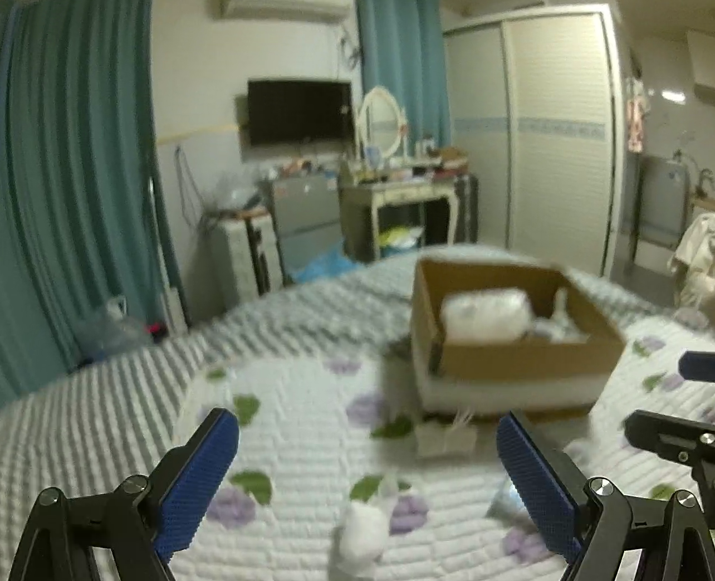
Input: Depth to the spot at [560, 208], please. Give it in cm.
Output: 207.3 cm
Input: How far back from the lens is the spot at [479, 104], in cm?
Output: 235.2 cm
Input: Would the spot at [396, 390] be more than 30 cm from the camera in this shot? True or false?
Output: true
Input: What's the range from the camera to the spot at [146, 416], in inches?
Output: 12.3 in
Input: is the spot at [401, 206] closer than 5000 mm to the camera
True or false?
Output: true
